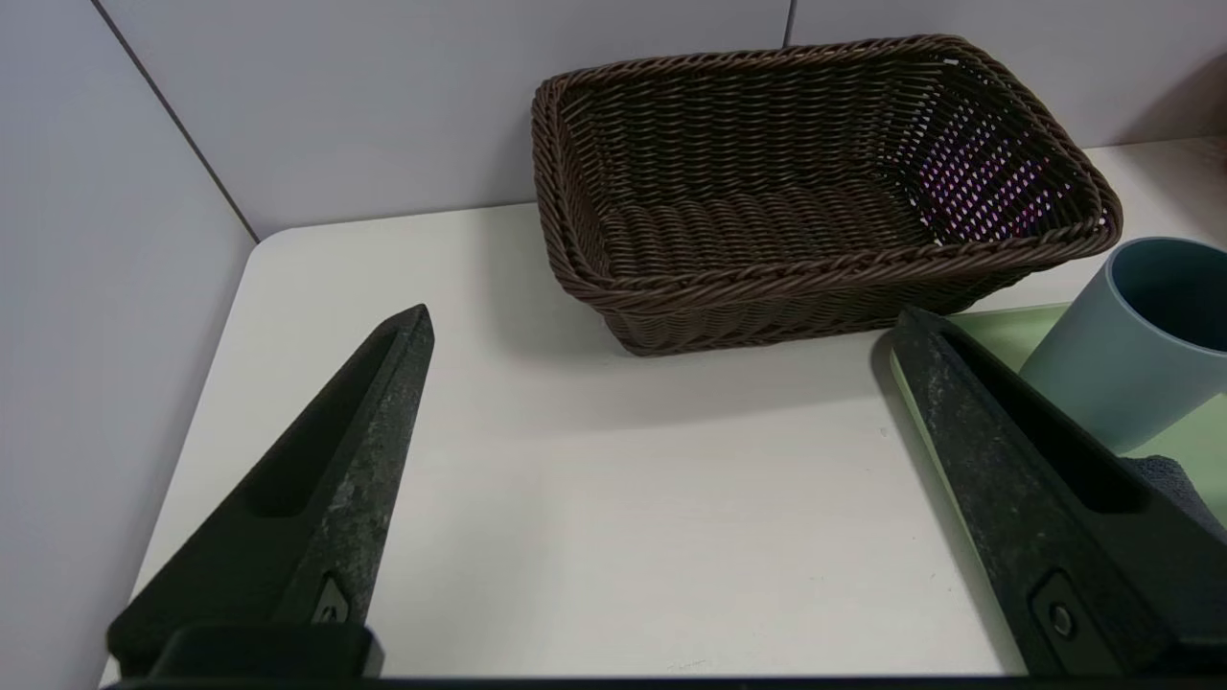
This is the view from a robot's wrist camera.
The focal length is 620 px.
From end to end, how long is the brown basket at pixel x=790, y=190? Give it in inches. close to 11.8in
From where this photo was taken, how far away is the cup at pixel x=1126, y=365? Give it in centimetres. 27.4cm.
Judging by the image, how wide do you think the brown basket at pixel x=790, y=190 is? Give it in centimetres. It measures about 18.9cm.
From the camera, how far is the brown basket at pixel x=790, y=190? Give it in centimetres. Roughly 46.2cm.
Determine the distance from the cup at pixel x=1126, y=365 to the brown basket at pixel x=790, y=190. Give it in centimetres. Roughly 24.5cm.
